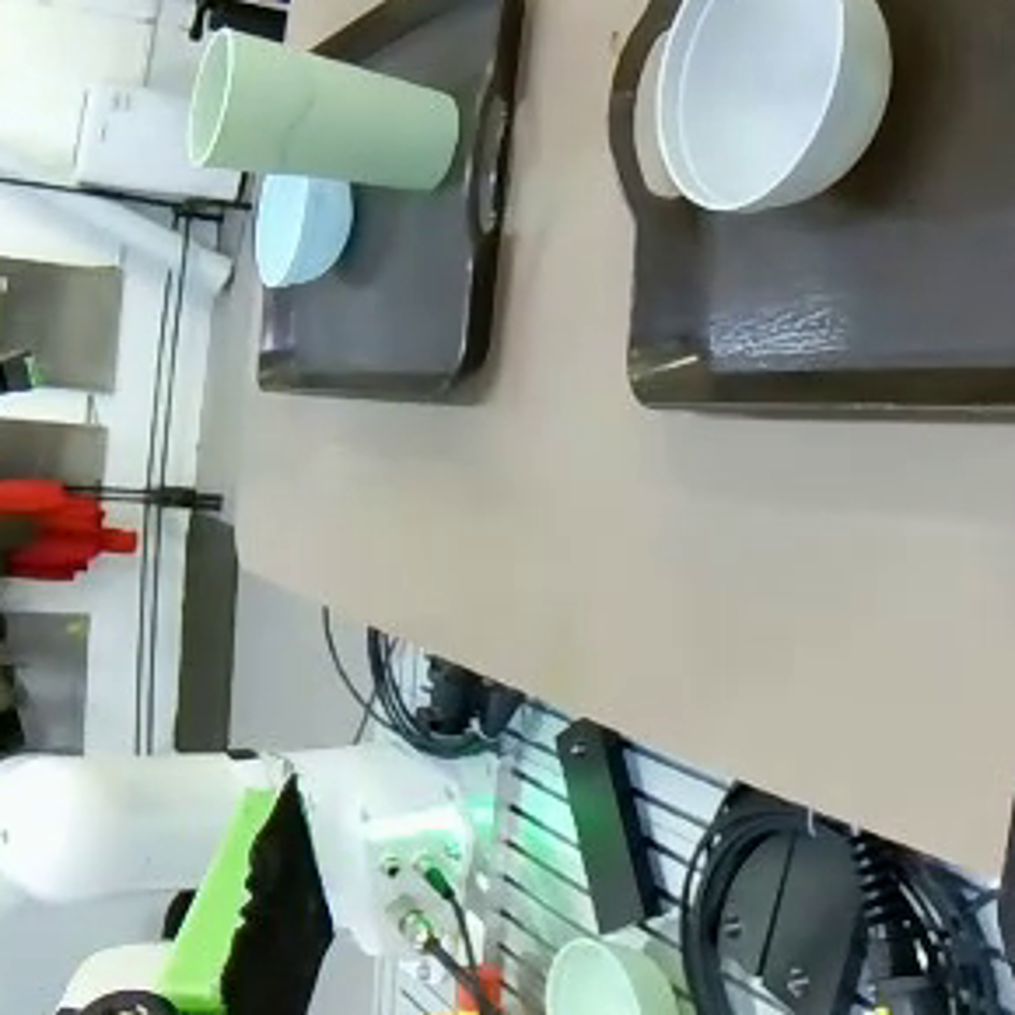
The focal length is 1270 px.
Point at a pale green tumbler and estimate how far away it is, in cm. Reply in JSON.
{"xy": [271, 110], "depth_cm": 70.8}
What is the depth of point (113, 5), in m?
3.89
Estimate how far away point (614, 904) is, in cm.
82.7
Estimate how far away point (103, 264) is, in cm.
406.1
